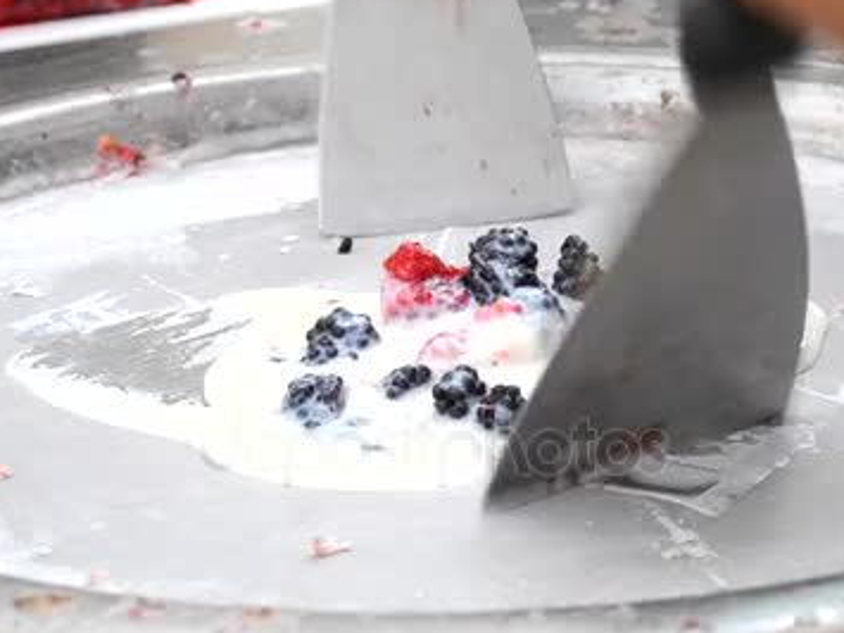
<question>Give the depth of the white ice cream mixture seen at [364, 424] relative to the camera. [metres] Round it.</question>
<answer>0.77m</answer>
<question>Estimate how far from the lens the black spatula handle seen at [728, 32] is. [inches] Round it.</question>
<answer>27in</answer>
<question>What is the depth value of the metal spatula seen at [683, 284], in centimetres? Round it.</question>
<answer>74cm</answer>
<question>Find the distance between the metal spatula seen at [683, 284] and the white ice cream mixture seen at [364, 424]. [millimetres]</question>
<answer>94mm</answer>
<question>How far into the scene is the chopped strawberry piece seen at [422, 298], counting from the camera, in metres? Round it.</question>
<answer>0.82m</answer>
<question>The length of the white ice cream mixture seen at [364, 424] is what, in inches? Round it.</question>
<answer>8in</answer>
